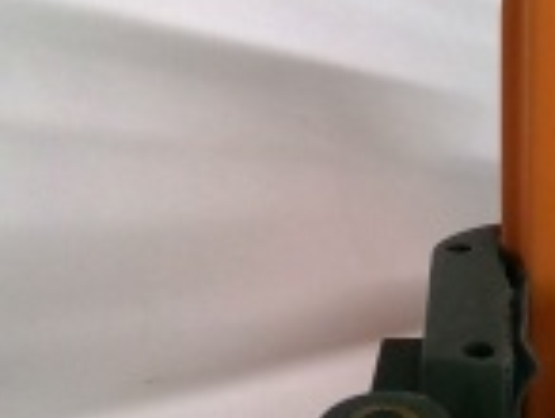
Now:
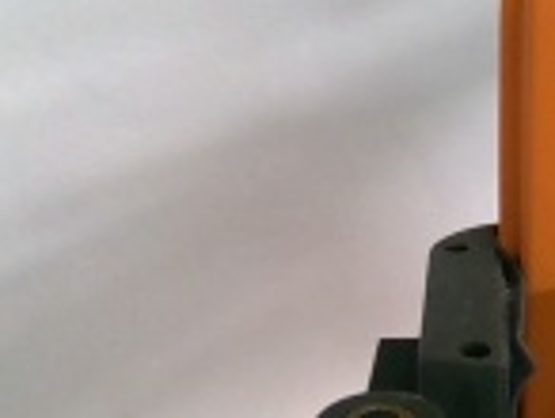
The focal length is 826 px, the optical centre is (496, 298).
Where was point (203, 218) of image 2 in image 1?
hidden
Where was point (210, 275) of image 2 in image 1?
out of view
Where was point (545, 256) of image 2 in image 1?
moved
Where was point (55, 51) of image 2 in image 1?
[342, 224]
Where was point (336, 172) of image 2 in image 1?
hidden
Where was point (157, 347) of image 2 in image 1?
out of view
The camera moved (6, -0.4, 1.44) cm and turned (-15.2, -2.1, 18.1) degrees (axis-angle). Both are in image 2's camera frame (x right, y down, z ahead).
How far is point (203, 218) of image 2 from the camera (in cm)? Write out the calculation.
Same point in image 1: hidden, so can't triangulate
Depth ≈ 21.0 cm
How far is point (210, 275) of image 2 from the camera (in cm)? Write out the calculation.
Same point in image 1: out of view, so can't triangulate
Depth ≈ 20.5 cm
